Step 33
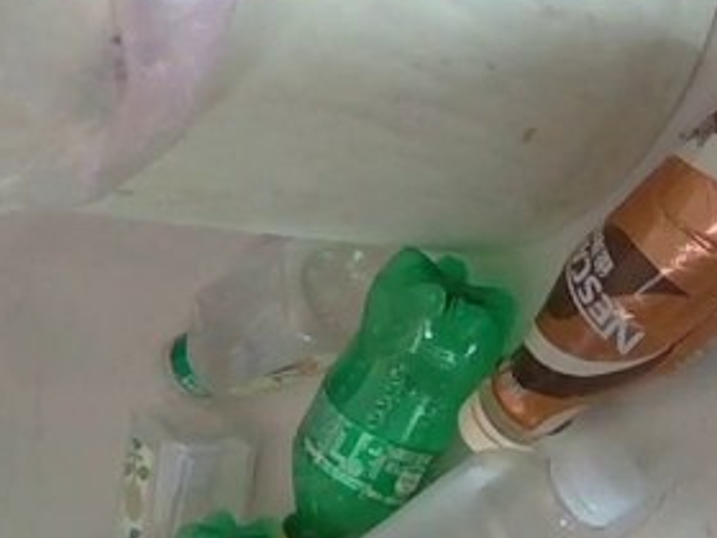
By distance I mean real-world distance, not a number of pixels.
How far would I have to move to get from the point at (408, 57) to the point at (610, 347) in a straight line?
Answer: 12.1 centimeters
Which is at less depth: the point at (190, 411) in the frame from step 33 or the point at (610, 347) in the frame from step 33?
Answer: the point at (610, 347) in the frame from step 33
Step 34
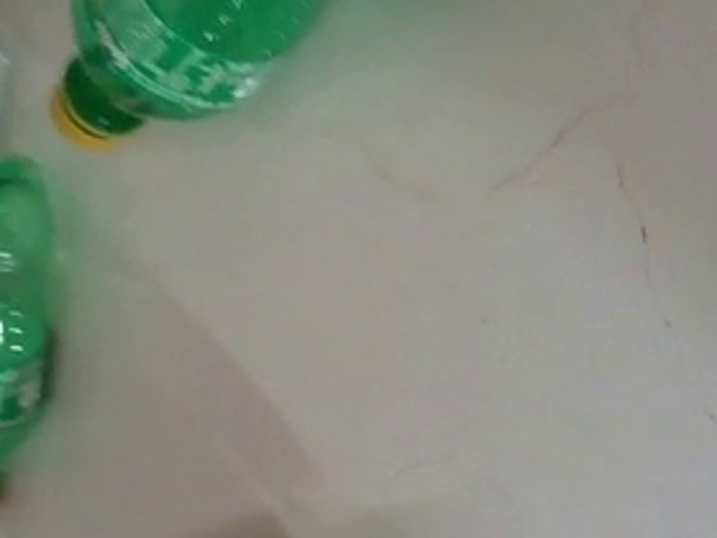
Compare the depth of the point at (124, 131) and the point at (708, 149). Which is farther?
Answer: the point at (124, 131)
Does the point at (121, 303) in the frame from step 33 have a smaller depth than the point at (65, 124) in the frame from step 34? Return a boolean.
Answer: false
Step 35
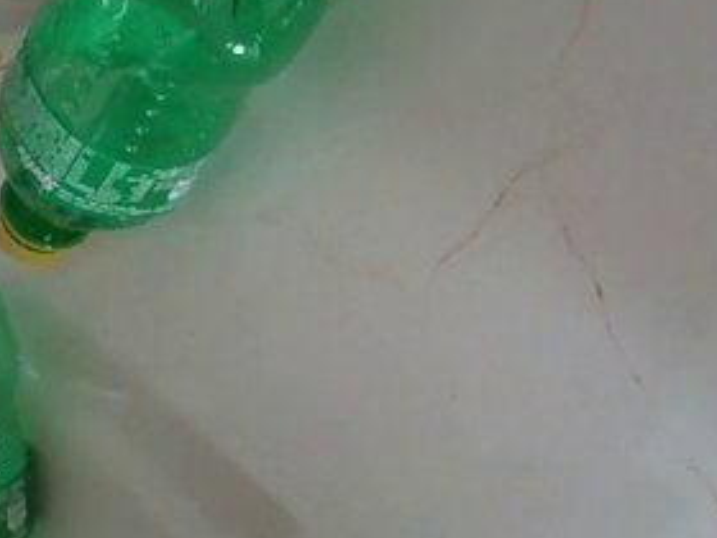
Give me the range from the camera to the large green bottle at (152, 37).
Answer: 24.1 centimeters
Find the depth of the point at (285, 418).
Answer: 31.1 centimeters
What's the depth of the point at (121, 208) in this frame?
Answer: 29.0 centimeters
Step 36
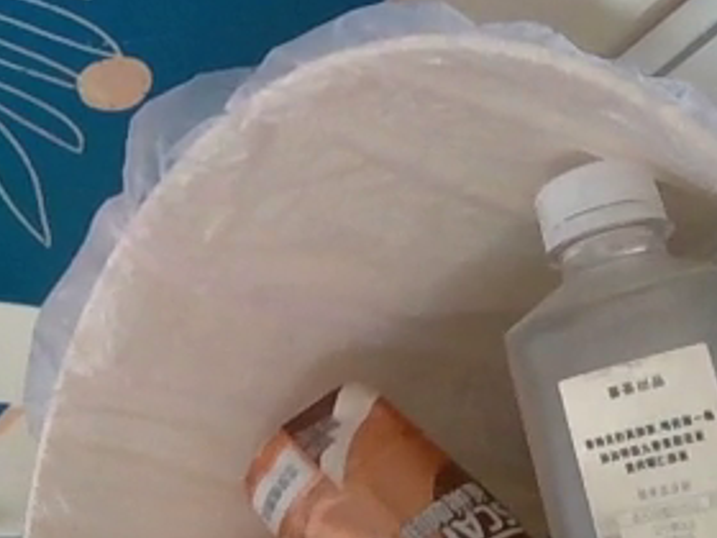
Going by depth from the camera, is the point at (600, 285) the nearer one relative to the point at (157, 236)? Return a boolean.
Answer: true
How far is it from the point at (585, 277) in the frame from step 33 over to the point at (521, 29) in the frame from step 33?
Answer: 8.6 centimeters
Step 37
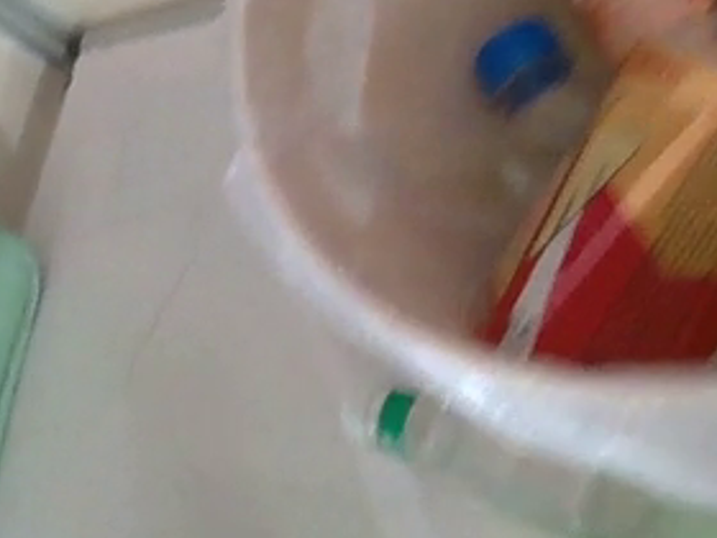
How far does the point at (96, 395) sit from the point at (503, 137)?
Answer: 43.9 centimeters
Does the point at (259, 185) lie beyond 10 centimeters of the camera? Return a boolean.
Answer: true
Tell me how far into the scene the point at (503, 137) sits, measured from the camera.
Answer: 36.1 centimeters
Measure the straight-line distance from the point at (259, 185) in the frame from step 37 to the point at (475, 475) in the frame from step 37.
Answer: 30.9 centimeters
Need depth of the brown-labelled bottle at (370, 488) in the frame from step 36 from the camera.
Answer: 30.0 centimeters
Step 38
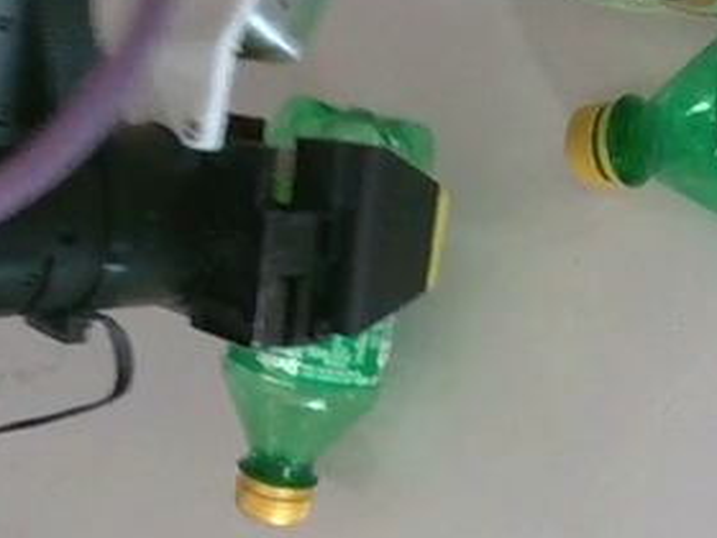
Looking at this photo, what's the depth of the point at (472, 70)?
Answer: 42.8 centimeters
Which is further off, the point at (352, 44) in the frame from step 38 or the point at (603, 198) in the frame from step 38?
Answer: the point at (352, 44) in the frame from step 38
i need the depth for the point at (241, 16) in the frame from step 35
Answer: 23.6 centimeters
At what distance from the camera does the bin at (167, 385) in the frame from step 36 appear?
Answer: 30.5 centimeters
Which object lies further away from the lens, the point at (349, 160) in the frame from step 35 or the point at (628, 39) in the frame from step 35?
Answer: the point at (349, 160) in the frame from step 35
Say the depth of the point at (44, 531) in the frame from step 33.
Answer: 70.5 centimeters
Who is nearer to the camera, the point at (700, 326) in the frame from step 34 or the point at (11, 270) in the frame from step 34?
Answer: the point at (700, 326) in the frame from step 34
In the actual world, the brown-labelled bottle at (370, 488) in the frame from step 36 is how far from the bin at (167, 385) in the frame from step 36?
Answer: 6.9 centimeters
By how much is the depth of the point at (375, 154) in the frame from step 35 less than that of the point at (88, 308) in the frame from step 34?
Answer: 10.5 centimeters
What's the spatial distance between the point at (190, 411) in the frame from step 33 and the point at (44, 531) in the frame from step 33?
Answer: 24.2 centimeters
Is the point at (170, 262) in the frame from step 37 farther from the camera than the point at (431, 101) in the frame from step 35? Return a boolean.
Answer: true
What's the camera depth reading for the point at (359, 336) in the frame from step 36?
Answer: 33.4 centimeters
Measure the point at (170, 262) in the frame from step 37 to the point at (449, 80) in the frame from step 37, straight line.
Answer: 40.3 centimeters
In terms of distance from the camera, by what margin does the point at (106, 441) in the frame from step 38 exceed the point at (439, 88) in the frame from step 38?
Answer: 6.9 centimeters
